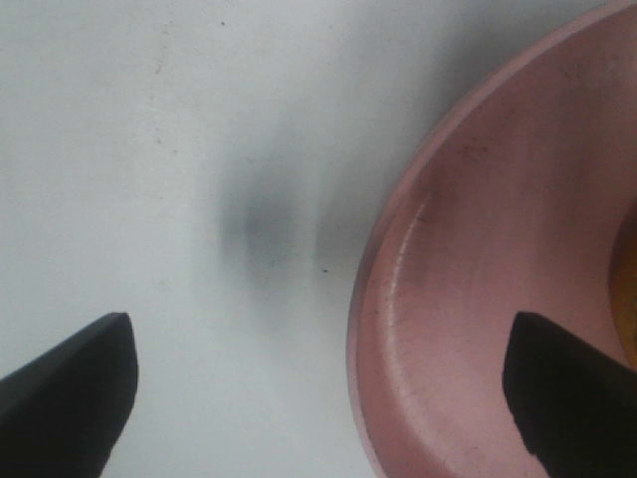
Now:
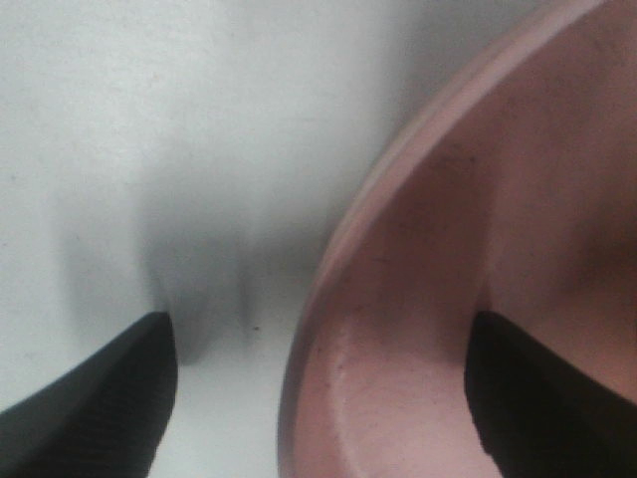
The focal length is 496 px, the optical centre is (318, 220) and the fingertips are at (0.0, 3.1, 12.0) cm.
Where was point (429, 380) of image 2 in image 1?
[450, 317]
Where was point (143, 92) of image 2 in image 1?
[266, 97]
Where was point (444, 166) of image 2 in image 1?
[465, 153]
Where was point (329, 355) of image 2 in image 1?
[382, 284]
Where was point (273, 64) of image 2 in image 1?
[354, 83]
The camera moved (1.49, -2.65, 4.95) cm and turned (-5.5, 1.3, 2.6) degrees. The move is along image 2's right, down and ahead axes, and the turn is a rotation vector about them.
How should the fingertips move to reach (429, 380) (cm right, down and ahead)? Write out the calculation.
Match in image 1: (450, 317)
Lens distortion: small
Corrected for the turn = (450, 317) rotated by (5.5, -1.3, -2.6) degrees = (439, 262)
Parallax in y = 262 − 380 = -118 px
Pixels from centre = 262 − 220 = 42 px
Depth = (focal length × move down − pixels from centre × move ahead) / parallax = (496 × (-2.65) − 42 × 4.95) / (-118) = (-1314.4 − 207.9) / (-118) = -1522.3 / (-118) = 12.9 cm
Right of the camera = (x − centre x) × depth / focal length = (429 − 318) × 12.9 / 496 = 2.9 cm
Down from the camera = (y − centre y) × depth / focal length = (380 − 220) × 12.9 / 496 = 4.2 cm
Offset = (right, down, depth) − fingertips = (2.9, 4.2, 12.9) − (0.0, 3.1, 12.0) = (2.9, 1.1, 0.9) cm
Between the fingers? maybe
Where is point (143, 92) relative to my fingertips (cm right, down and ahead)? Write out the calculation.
Match in image 1: (266, 97)
Lens distortion: small
Corrected for the turn = (266, 97) rotated by (5.5, -1.3, -2.6) degrees = (246, 48)
Parallax in x = 246 − 143 = 103 px
Pixels from centre = 246 − 318 = -72 px
Depth = (focal length × move right − pixels from centre × move ahead) / parallax = (496 × 1.49 − (-72) × 4.95) / 103 = (739.04 − (-356.4)) / 103 = 1095.44 / 103 = 10.6 cm
Right of the camera = (x − centre x) × depth / focal length = (143 − 318) × 10.6 / 496 = -3.7 cm
Down from the camera = (y − centre y) × depth / focal length = (92 − 220) × 10.6 / 496 = -2.7 cm
Offset = (right, down, depth) − fingertips = (-3.7, -2.7, 10.6) − (0.0, 3.1, 12.0) = (-3.7, -5.8, -1.4) cm
Between the fingers? no
